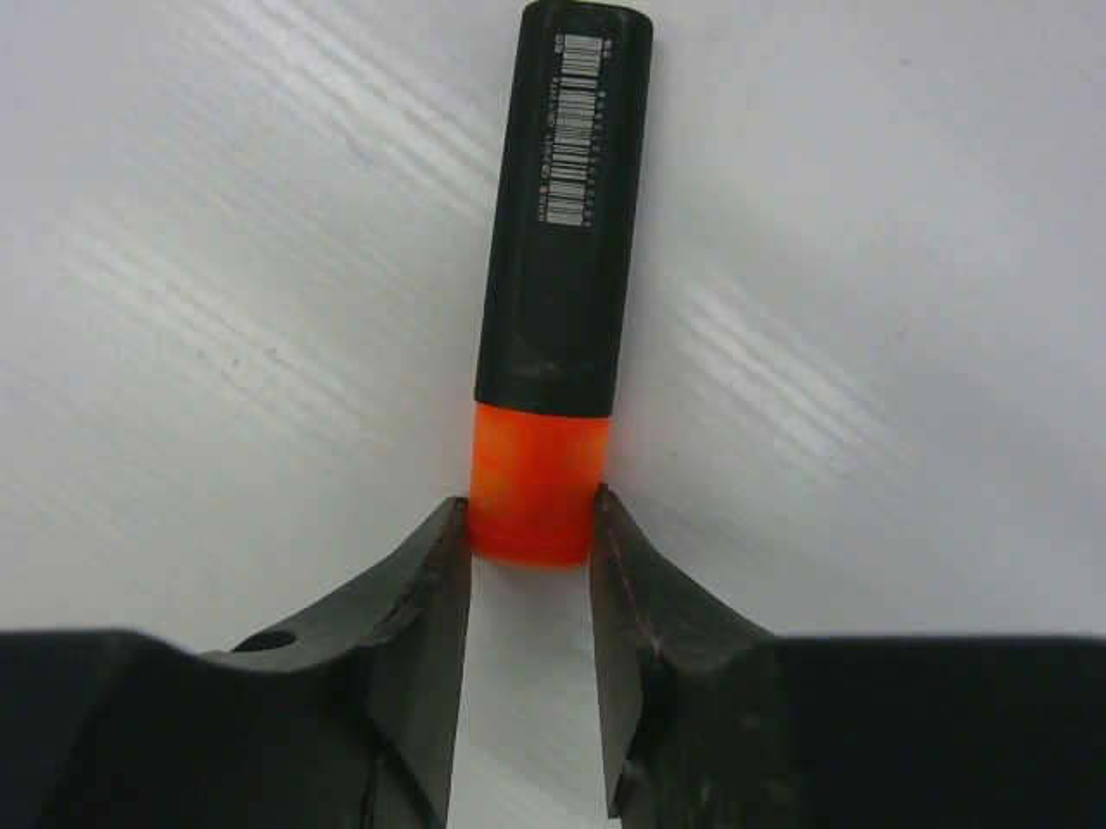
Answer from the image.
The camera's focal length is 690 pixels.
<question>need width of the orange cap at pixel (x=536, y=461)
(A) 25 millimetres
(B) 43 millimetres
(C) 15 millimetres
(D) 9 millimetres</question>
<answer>A</answer>
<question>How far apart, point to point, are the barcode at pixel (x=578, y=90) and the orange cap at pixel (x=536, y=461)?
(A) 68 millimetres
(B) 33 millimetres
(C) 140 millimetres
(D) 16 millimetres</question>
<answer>A</answer>
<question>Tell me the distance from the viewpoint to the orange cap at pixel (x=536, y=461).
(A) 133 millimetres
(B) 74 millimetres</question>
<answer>A</answer>
